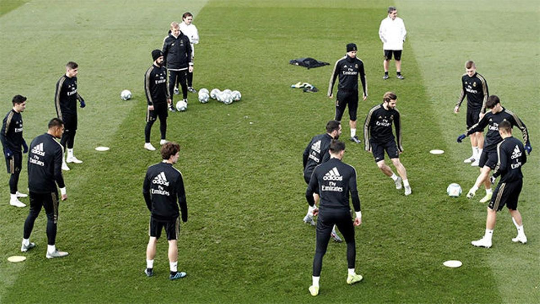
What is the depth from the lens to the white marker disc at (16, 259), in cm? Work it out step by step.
Opposite edges: (7, 259), (26, 259)
Physical size across the line of sight ≈ 32.7 cm
Size in the image = 26 - 7 = 19 px
Focal length ≈ 750 px
Distance = focal length × physical size / size in the image = 750 × 32.7 / 19 = 1290.8 cm
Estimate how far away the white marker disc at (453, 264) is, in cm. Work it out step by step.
Opposite edges: (442, 264), (462, 264)
Physical size across the line of sight ≈ 34.4 cm
Size in the image = 462 - 442 = 20 px
Distance = focal length × physical size / size in the image = 750 × 34.4 / 20 = 1290.0 cm
